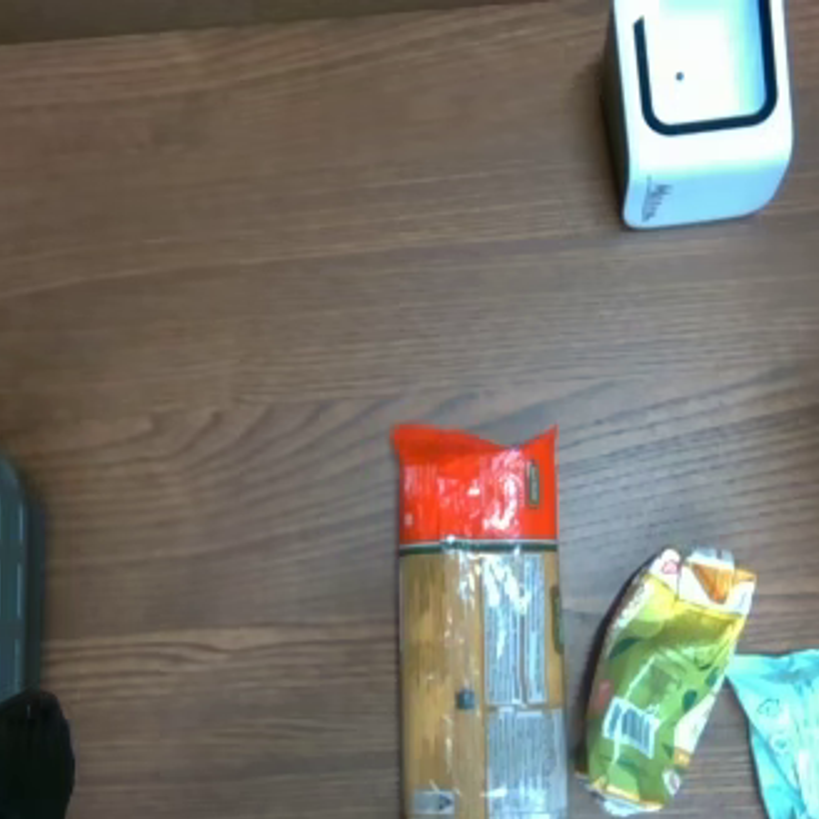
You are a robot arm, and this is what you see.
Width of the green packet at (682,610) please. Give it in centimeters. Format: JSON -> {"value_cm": 6.0}
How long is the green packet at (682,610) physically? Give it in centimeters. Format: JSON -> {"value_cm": 13.4}
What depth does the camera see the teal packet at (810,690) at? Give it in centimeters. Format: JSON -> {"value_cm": 41.6}
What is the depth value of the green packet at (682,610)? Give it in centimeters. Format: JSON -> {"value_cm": 40.7}
